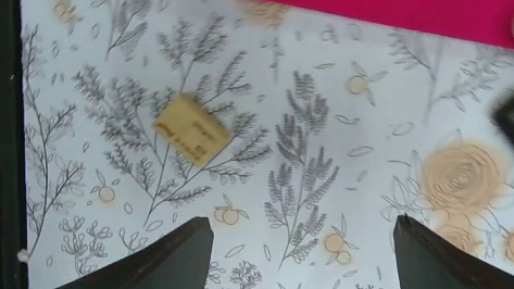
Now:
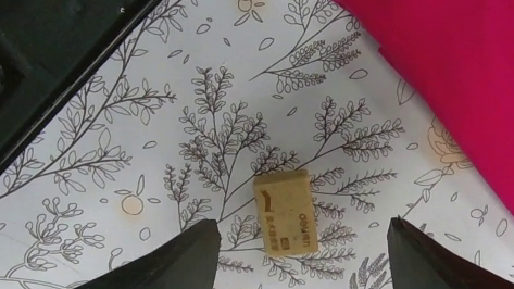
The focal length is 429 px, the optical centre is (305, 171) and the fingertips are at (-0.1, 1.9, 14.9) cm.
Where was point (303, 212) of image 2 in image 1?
[193, 120]
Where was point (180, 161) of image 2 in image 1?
[110, 144]
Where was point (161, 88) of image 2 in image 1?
[64, 106]
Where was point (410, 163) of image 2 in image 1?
[247, 36]
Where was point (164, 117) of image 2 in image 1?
[79, 123]
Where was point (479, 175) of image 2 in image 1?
[296, 7]
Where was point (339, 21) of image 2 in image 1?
out of view
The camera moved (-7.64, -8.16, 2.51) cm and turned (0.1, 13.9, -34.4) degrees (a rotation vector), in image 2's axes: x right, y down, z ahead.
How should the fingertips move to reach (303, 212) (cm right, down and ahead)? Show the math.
In image 1: (193, 120)
Lens distortion: small
With the camera's turn undone = (193, 120) rotated by (-0.1, -13.9, 34.4) degrees = (134, 25)
Shift in y = 25 − 212 = -187 px
Pixels from centre = 25 − 171 = -146 px
Depth = (focal length × move down − pixels from centre × move ahead) ÷ shift = (429 × (-8.16) − (-146) × 2.51) ÷ (-187) = (-3500.64 − (-366.46)) ÷ (-187) = -3134.18 ÷ (-187) = 16.8 cm
Right of the camera = (x − centre x) × depth ÷ focal length = (303 − 305) × 16.8 ÷ 429 = -0.1 cm
Down from the camera = (y − centre y) × depth ÷ focal length = (212 − 171) × 16.8 ÷ 429 = 1.6 cm
From the fingertips = (right, down, depth) − fingertips = (-0.1, 1.6, 16.8) − (-0.1, 1.9, 14.9) = (0.0, -0.3, 1.9) cm
Between the fingers? maybe
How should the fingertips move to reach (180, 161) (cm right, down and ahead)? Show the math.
In image 1: (110, 144)
Lens distortion: small
With the camera's turn undone = (110, 144) rotated by (-0.1, -13.9, 34.4) degrees = (33, -13)
Shift in y = -13 − 161 = -174 px
Pixels from centre = -13 − 171 = -184 px
Depth = (focal length × move down − pixels from centre × move ahead) ÷ shift = (429 × (-8.16) − (-184) × 2.51) ÷ (-174) = (-3500.64 − (-461.84)) ÷ (-174) = -3038.8 ÷ (-174) = 17.5 cm
Right of the camera = (x − centre x) × depth ÷ focal length = (180 − 305) × 17.5 ÷ 429 = -5.1 cm
Down from the camera = (y − centre y) × depth ÷ focal length = (161 − 171) × 17.5 ÷ 429 = -0.4 cm
From the fingertips = (right, down, depth) − fingertips = (-5.1, -0.4, 17.5) − (-0.1, 1.9, 14.9) = (-5.0, -2.3, 2.6) cm
Between the fingers? no
